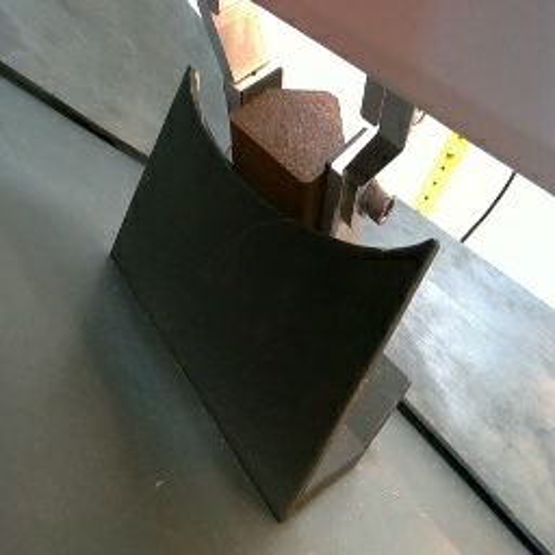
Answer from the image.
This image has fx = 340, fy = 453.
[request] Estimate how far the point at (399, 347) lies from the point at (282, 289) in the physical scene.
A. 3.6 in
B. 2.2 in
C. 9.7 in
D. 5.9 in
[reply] C.
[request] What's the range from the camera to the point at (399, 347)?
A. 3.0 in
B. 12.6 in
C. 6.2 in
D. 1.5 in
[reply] B.
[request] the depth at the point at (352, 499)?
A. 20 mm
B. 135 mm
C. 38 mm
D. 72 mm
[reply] B.
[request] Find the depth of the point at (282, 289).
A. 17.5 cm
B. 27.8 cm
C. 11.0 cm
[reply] C.
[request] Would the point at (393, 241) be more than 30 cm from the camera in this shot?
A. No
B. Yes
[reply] B.
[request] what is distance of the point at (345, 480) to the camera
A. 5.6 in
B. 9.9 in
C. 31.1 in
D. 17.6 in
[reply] A.
